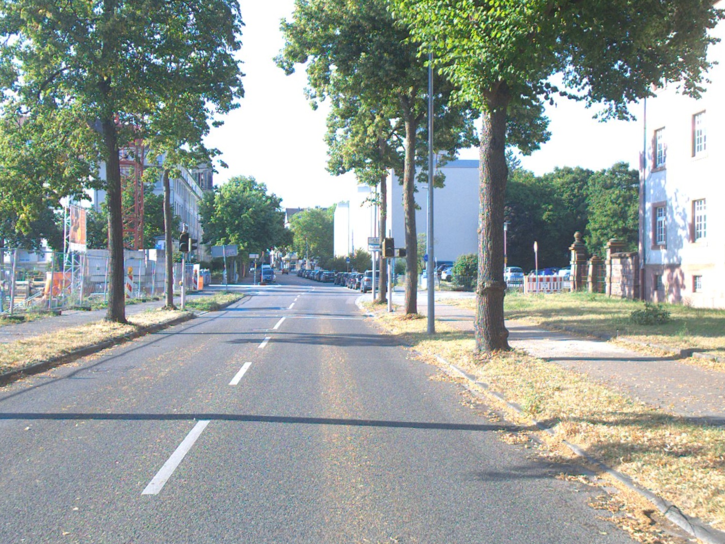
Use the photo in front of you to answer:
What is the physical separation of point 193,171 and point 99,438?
23791 mm

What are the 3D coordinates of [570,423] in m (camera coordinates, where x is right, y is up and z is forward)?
(2.06, -1.43, 8.26)

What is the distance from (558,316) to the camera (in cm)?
2557

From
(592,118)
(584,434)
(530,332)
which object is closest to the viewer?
(584,434)

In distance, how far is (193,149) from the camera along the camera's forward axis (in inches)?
1096

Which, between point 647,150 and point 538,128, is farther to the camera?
point 647,150

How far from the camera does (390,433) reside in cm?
815

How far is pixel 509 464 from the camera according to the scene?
694cm

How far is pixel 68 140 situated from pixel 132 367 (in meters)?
8.75

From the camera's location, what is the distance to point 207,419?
8673 mm

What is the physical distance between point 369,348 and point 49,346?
6.54 m

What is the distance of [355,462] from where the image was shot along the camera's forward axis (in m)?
6.81

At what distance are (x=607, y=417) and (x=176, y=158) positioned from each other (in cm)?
2261

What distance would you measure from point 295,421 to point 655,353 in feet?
29.3

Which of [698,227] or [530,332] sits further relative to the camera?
[698,227]

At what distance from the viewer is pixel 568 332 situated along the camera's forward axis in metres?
20.7

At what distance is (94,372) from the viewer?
43.0 feet

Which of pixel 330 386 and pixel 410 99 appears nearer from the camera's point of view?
pixel 330 386

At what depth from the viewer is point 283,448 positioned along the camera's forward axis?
288 inches

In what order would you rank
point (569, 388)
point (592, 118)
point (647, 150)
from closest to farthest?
point (569, 388) < point (592, 118) < point (647, 150)

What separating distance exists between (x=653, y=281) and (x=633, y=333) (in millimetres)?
20830

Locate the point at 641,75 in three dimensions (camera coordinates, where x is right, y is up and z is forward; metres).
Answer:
(5.87, 3.93, 17.57)

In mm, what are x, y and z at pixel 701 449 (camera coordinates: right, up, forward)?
(2876, -1432, 7117)
